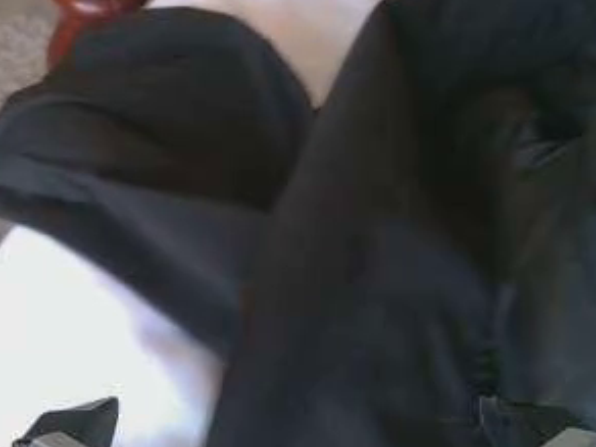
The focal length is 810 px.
How far does the camera sit from the black cloth at column 582, row 199?
Options: 5.5 inches | 11.2 inches
=> 11.2 inches
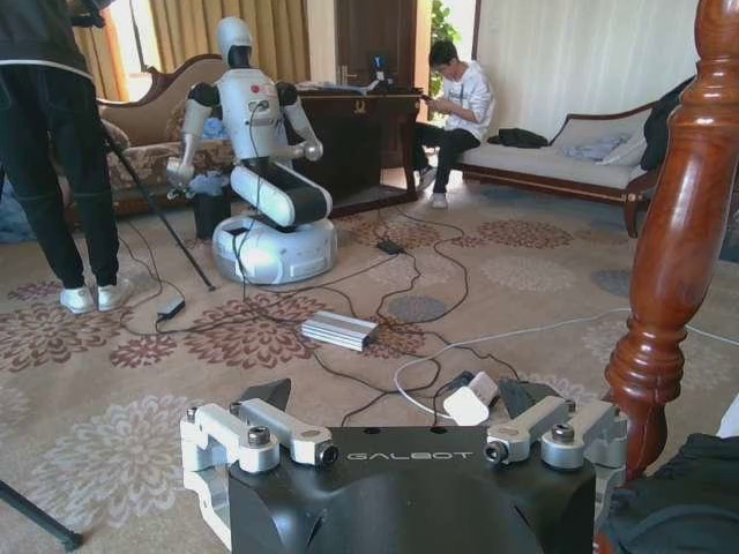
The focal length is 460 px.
How far does the camera sit from the patterned carpet at column 117, row 427?
Options: 48.0 inches | 73.0 inches
=> 48.0 inches
